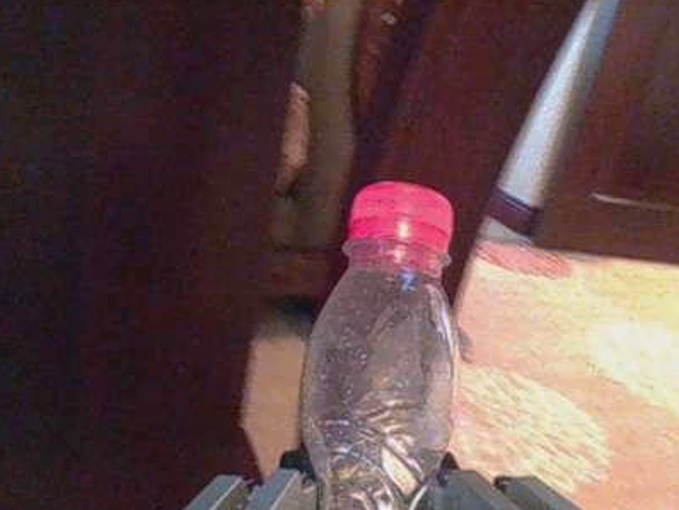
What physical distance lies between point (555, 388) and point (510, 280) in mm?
505

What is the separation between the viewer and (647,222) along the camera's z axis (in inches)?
76.37

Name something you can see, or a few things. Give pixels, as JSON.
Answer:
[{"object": "crumpled clear bottle", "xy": [379, 382]}, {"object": "pink cap", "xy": [401, 217]}]

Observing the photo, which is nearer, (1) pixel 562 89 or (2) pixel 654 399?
(2) pixel 654 399

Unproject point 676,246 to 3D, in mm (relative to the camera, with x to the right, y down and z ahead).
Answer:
(1003, -23, 2001)

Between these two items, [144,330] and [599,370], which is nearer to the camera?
[144,330]

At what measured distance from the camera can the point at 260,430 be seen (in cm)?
91.8

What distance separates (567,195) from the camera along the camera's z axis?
185.4cm

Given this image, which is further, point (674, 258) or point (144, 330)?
point (674, 258)

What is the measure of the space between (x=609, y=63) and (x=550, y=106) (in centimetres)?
19.9

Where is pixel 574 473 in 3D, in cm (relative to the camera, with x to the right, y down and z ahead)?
(35.5, 33.1, 98.8)

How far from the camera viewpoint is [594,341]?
1440 mm

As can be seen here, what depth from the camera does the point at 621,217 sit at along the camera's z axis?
1911mm

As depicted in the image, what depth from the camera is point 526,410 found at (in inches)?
44.67

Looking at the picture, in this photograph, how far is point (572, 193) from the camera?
6.083ft

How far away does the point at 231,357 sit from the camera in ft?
2.396

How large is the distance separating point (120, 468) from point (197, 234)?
0.268 meters

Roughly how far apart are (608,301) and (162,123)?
1.377 m
